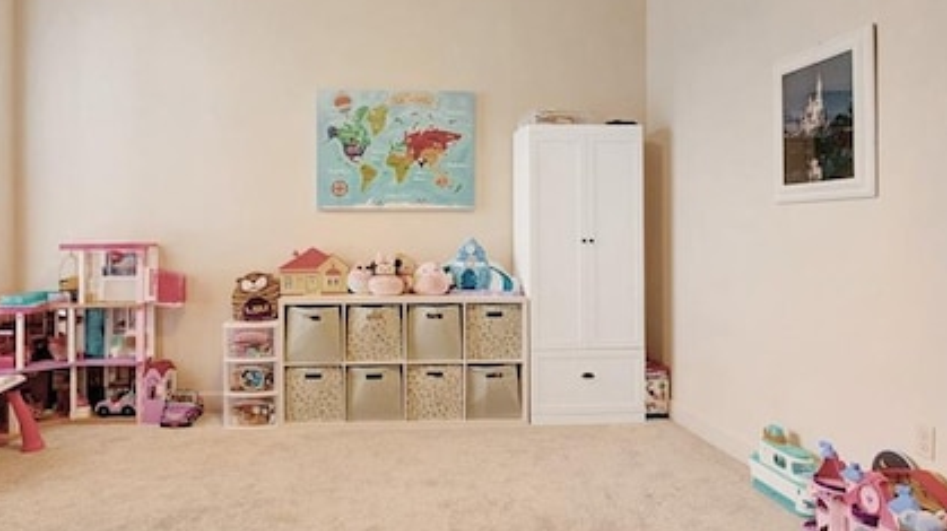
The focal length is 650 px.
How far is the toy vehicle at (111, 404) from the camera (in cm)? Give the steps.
Edges: (92, 409), (136, 409)
Real size ≈ 24.3 cm
Size in pixels = 136 − 92 = 44 px
Distance = focal length × real size / size in pixels = 650 × 24.3 / 44 = 359.0 cm
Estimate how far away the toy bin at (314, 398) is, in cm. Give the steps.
Edges: (284, 394), (344, 394)
Real size ≈ 32.8 cm
Size in pixels = 344 − 284 = 60 px
Distance = focal length × real size / size in pixels = 650 × 32.8 / 60 = 355.3 cm
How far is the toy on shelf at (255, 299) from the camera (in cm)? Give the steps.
Edges: (255, 271), (255, 321)
Real size ≈ 27.8 cm
Size in pixels = 321 − 271 = 50 px
Distance = focal length × real size / size in pixels = 650 × 27.8 / 50 = 361.4 cm
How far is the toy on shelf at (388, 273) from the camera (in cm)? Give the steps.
Edges: (367, 277), (412, 277)
Real size ≈ 25.6 cm
Size in pixels = 412 − 367 = 45 px
Distance = focal length × real size / size in pixels = 650 × 25.6 / 45 = 369.8 cm
